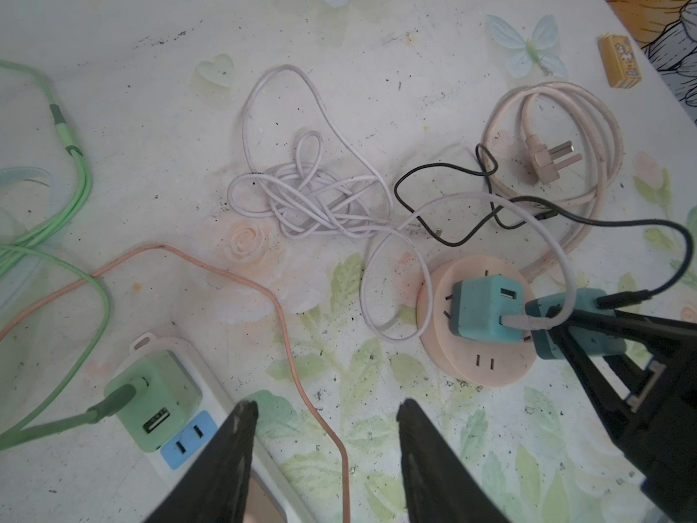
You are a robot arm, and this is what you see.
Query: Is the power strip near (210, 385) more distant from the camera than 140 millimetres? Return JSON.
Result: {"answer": true}
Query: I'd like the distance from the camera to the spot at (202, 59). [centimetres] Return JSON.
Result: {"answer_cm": 26.1}
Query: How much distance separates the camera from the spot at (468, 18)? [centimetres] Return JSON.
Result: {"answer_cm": 35.1}
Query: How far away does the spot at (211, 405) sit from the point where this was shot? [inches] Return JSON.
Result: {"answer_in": 7.6}
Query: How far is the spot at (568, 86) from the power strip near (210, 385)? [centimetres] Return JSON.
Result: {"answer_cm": 46.9}
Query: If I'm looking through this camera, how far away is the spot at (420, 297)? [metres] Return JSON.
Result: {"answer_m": 0.269}
